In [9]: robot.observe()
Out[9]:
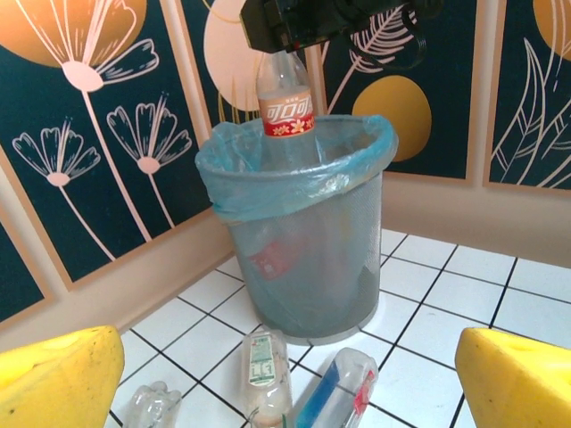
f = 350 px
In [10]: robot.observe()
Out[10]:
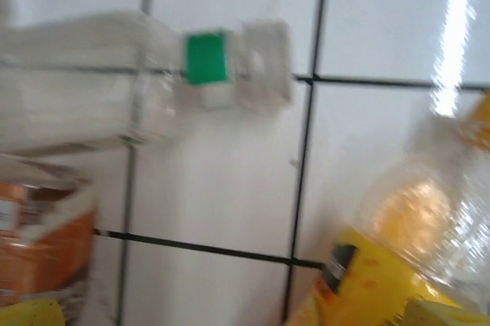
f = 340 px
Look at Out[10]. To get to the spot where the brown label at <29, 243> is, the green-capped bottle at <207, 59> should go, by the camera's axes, 8.3 cm left, 8.1 cm down and 1.0 cm forward.
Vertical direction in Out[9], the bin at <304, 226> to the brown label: up.
